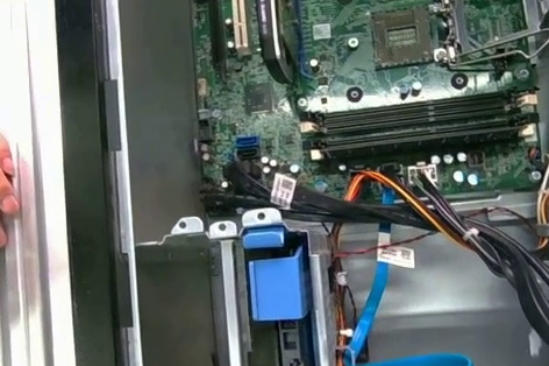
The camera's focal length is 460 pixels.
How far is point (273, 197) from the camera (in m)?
0.28
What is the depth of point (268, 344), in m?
0.20
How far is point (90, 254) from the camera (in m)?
0.20
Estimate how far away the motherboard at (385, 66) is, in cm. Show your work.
True size ≈ 24.9 cm
Opposite edges: (197, 66), (534, 66)
Size in the image = 534 - 197 = 337 px
Depth = focal length · true size / size in the image = 460 · 24.9 / 337 = 34.0 cm
